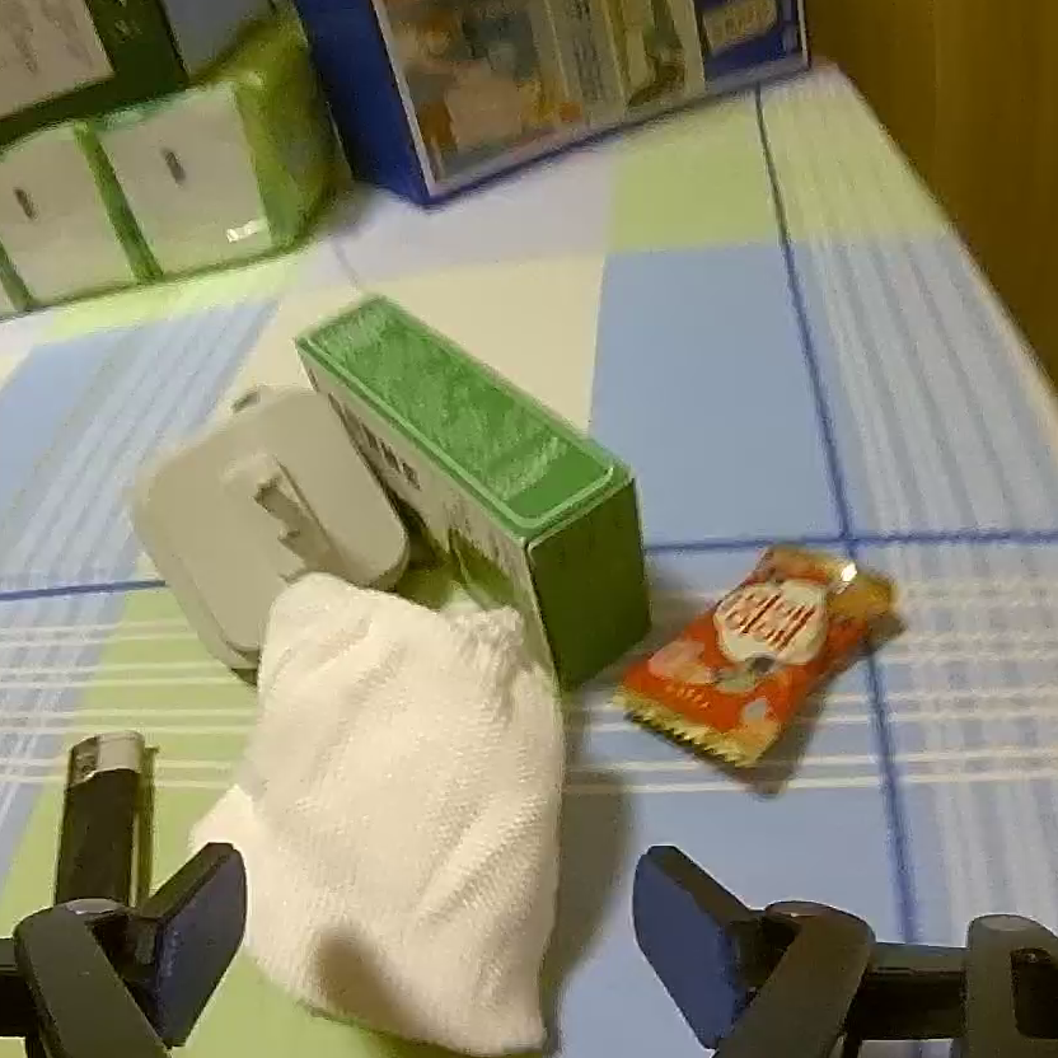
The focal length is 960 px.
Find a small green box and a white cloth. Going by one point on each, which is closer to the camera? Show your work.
Small green box: at (520, 499), depth ≈ 20.7 cm
White cloth: at (387, 814), depth ≈ 18.5 cm
Depths: 18.5 < 20.7
Answer: white cloth
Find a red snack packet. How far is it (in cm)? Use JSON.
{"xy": [740, 670], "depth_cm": 21.2}
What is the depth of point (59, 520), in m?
0.344
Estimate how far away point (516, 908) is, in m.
0.177
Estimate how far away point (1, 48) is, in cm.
36.6
